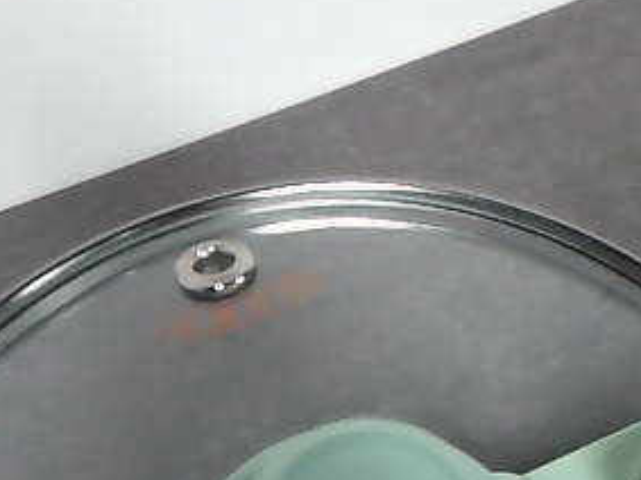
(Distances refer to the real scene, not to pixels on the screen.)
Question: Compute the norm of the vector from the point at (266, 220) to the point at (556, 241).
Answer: About 51 mm.

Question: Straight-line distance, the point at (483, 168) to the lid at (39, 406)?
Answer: roughly 509 mm

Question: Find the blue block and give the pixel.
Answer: I don't see any blue block in this image.

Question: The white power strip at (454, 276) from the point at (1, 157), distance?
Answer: This image doesn't seem to have a white power strip in it.

